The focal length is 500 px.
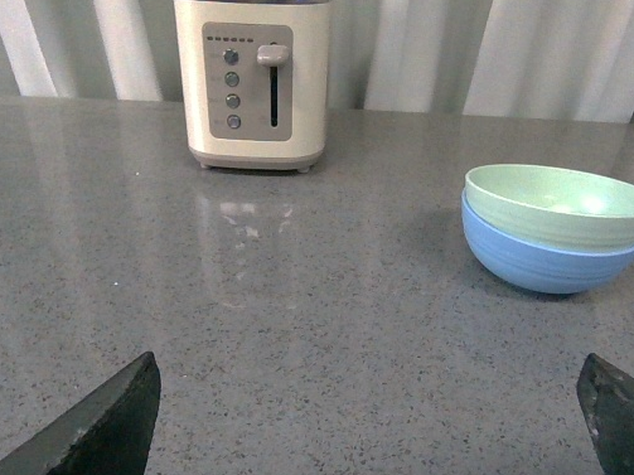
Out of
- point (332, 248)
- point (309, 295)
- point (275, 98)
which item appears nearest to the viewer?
point (309, 295)

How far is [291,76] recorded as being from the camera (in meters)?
0.491

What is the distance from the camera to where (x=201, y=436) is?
0.258m

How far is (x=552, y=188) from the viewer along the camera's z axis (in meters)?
0.422

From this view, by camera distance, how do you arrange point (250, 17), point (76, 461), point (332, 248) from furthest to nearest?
point (250, 17) → point (332, 248) → point (76, 461)

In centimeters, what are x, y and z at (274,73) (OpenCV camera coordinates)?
(-4.1, -15.6, 48.8)

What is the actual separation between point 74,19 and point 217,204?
481 mm

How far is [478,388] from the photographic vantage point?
0.968ft

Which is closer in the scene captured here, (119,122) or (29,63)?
(119,122)

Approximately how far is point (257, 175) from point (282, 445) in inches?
13.84

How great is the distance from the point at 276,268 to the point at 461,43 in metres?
0.544

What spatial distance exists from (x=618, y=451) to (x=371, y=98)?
0.746m

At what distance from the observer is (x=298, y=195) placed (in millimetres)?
516

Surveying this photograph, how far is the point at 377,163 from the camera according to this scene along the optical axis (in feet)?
1.993

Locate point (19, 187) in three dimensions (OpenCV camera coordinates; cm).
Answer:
(-30.4, -5.1, 51.4)

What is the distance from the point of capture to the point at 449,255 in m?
0.426

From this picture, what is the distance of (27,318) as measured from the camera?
33.4cm

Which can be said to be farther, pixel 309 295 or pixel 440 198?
pixel 440 198

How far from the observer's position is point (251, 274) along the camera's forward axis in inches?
15.41

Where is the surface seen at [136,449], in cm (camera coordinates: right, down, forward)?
(-3.2, 3.8, 8.7)

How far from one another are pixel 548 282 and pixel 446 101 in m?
0.517

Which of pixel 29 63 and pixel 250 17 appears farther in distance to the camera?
pixel 29 63
